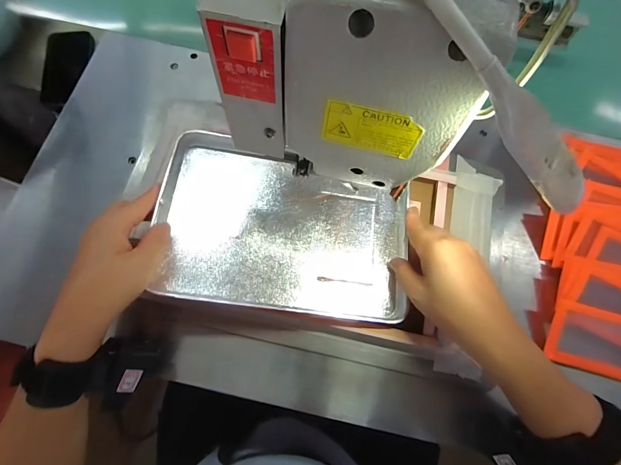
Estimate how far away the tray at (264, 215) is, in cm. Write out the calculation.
Edges: (152, 212), (406, 245)
Real size ≈ 27.2 cm
Apparent size = √((406 − 152)² + (245 − 212)²) = 256 px
Focal length ≈ 340 px
Distance from the camera = focal length × real size / apparent size = 340 × 27.2 / 256 = 36.1 cm
